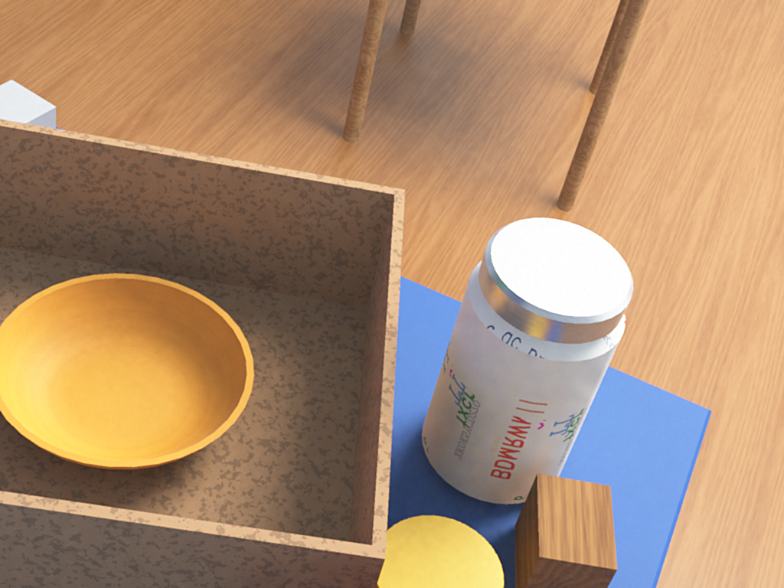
What's the camera's distance to the block seen at column 565, row 535? (Unit: inches)
Answer: The depth is 19.4 inches.
In the actual world, the jar seen at column 525, row 357 is how far from the block seen at column 565, row 535? (Unit: inches)
Answer: About 2.9 inches.
What depth does the camera see the surface at column 529, row 90 at? (Unit: inches)
Answer: 92.6 inches from the camera.
What is the distance between the camera and the surface at column 204, row 143? (Unit: inches)
Answer: Close to 80.9 inches.
What's the distance between the surface at column 204, row 143 and the bowl seen at column 122, row 370? (Unit: inches)
Answer: Straight line: 60.7 inches.
